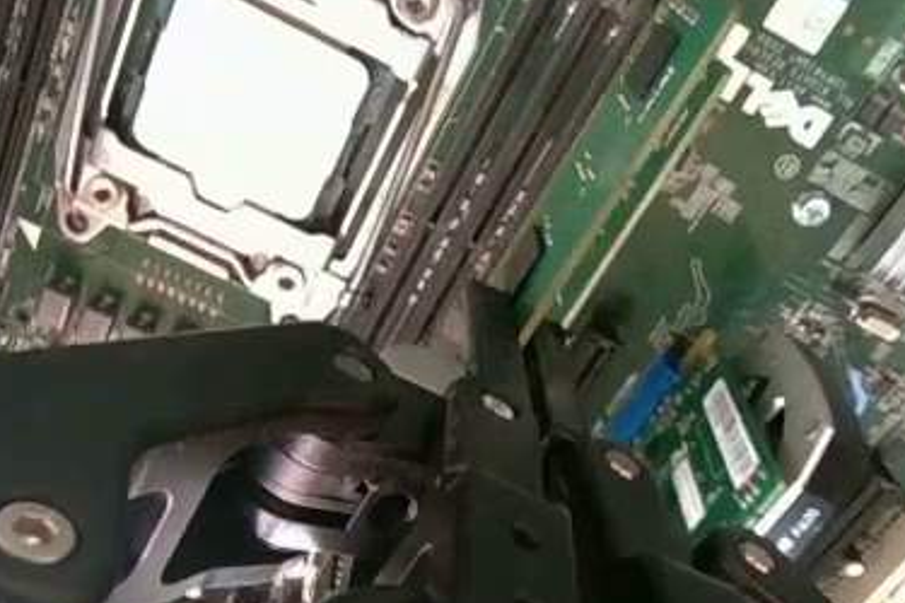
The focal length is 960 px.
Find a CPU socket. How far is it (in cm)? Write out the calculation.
Position in the image: (273, 63)
Opposite edges: (98, 12), (429, 147)
Apparent size = √((429 - 98)² + (147 - 12)²) = 357 px
Physical size ≈ 7.5 cm
Depth = focal length · physical size / apparent size = 960 · 7.5 / 357 = 20.2 cm
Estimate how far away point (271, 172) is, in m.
0.21
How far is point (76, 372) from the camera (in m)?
0.09
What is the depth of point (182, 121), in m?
0.21
